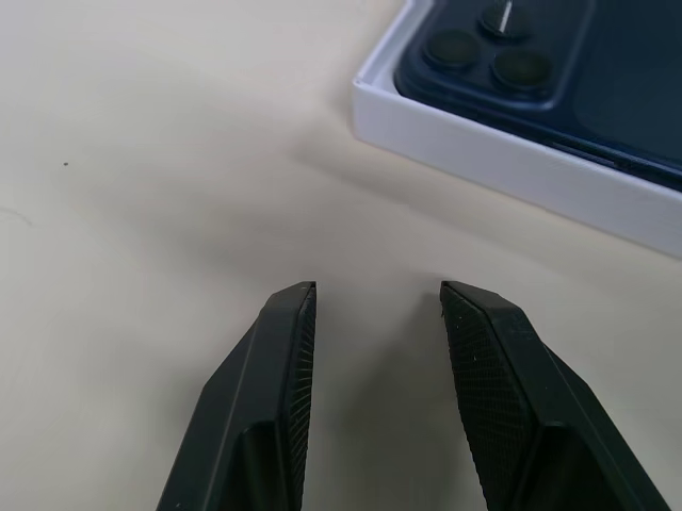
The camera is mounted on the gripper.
The distance between the camera and the spot at (587, 258) comes out to 0.107 m.
From the viewpoint of this photo, the spot at (301, 273) is 0.108 m away.
Measured from the camera, the spot at (398, 216) is 0.115 m away.
